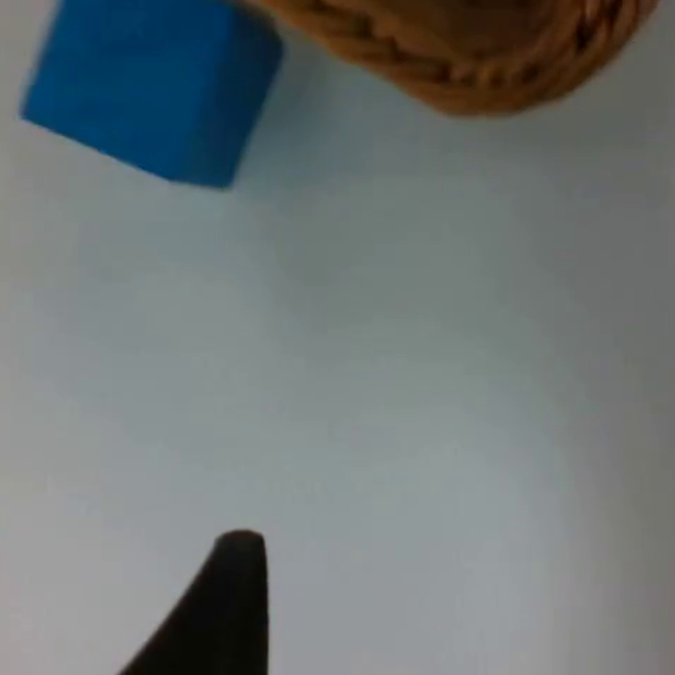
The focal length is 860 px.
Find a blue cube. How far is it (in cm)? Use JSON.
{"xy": [158, 80], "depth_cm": 23.0}
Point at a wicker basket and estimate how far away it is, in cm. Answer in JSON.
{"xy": [472, 54], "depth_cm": 19.7}
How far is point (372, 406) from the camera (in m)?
0.275
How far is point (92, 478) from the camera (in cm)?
30.3
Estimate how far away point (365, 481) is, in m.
0.279
